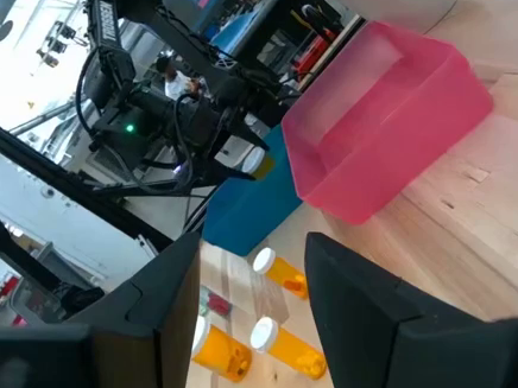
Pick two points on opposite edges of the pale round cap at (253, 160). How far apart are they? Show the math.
Physical size ≈ 4.4 cm
Opposite edges: (245, 171), (262, 149)
Size in the image = √((262 - 245)² + (171 - 149)²) = 28 px
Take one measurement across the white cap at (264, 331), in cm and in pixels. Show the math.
Physical size ≈ 2.6 cm
Opposite edges: (257, 349), (271, 319)
Size in the image = √((271 - 257)² + (349 - 319)²) = 33 px
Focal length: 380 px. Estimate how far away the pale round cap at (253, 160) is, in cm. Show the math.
Distance = focal length · physical size / size in the image = 380 · 4.4 / 28 = 59.7 cm
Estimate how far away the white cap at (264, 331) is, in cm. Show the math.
Distance = focal length · physical size / size in the image = 380 · 2.6 / 33 = 29.9 cm
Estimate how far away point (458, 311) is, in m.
0.06
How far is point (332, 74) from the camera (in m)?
0.55
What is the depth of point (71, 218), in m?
3.58
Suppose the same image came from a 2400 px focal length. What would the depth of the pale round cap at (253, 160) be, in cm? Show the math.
Distance = focal length · physical size / size in the image = 2400 · 4.4 / 28 = 377.1 cm
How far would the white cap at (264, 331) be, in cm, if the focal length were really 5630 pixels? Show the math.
Distance = focal length · physical size / size in the image = 5630 · 2.6 / 33 = 443.6 cm
